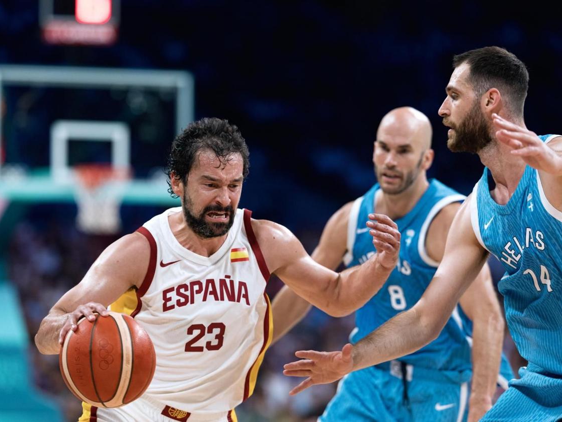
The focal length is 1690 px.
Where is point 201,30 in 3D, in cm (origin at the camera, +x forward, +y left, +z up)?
(3412, 160, 364)

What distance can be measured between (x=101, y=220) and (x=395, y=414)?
53.1 ft

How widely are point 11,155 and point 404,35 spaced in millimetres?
12457

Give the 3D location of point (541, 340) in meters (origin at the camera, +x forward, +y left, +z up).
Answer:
(7.22, -1.11, -0.55)

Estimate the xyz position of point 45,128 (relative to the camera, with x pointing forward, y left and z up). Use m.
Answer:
(24.41, 3.40, 1.19)

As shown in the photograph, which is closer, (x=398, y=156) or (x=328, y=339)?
(x=398, y=156)

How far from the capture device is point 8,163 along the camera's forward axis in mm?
24428

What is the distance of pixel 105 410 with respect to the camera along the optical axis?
8021 millimetres

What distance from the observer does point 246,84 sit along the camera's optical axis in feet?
112

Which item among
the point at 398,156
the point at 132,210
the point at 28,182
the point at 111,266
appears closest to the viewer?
the point at 111,266

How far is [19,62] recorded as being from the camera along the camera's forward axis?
31550mm

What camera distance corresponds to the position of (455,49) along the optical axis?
112 ft

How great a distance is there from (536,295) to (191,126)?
2.24 m

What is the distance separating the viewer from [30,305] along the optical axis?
92.6ft

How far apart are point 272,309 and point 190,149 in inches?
86.8

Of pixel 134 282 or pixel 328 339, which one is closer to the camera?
pixel 134 282

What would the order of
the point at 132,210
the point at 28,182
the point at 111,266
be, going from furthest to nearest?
the point at 132,210 > the point at 28,182 > the point at 111,266

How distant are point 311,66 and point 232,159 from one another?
26646mm

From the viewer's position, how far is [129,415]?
26.4ft

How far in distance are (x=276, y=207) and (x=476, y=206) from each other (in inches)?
1010

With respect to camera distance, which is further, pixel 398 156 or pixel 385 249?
pixel 398 156

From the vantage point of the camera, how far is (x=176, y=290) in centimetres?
806

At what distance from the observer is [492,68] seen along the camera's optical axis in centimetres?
769
